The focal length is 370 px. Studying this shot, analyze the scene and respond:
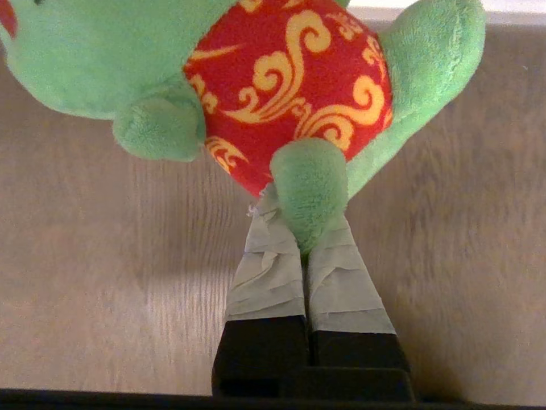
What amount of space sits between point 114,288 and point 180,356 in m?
0.151

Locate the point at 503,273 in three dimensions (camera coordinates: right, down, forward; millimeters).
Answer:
(438, 130, 709)

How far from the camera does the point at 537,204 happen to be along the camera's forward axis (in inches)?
27.00

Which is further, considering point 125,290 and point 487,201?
point 487,201

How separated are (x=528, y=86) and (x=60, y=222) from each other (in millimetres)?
727

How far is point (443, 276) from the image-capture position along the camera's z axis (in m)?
0.664

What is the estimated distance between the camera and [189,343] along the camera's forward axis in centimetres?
54.7

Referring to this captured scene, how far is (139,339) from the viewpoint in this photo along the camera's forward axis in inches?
20.47

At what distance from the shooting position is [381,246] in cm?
60.4

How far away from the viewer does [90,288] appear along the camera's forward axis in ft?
1.566

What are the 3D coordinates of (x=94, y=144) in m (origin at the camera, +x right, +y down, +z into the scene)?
(-0.213, -0.072, 0.431)

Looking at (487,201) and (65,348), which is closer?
(65,348)

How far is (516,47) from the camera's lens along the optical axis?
1.896 feet

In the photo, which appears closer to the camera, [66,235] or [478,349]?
[66,235]

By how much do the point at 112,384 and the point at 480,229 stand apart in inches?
25.80

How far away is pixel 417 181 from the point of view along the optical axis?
1.941ft

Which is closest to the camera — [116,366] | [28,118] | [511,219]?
[28,118]

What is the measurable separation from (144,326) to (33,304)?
0.145 metres

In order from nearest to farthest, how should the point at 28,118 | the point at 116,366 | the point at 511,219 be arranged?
1. the point at 28,118
2. the point at 116,366
3. the point at 511,219

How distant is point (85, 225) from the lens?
45.3 centimetres

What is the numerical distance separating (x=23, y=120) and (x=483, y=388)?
961mm

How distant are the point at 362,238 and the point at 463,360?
388 millimetres

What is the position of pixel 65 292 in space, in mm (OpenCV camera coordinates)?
(-271, 115, 468)
